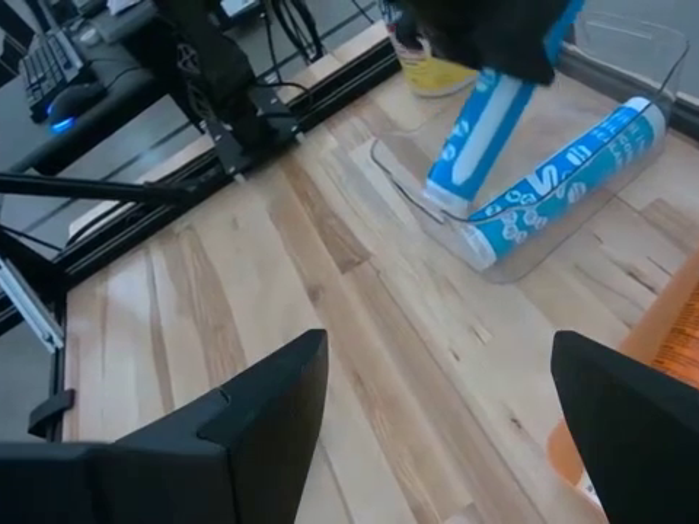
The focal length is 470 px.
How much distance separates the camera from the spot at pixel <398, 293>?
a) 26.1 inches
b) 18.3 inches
b) 18.3 inches
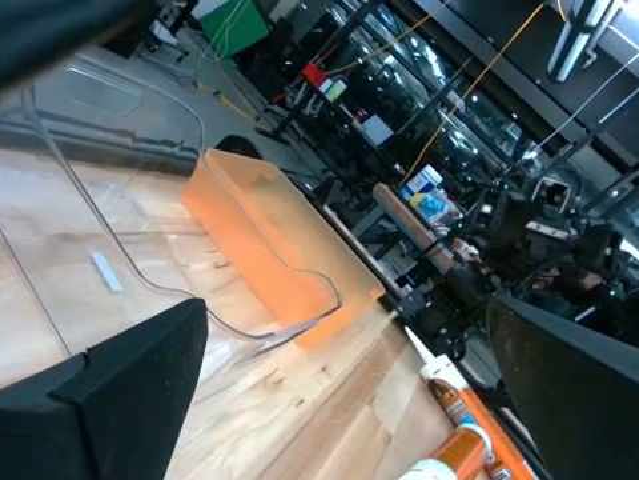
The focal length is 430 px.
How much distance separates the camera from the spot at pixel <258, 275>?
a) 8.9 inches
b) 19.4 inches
b) 19.4 inches
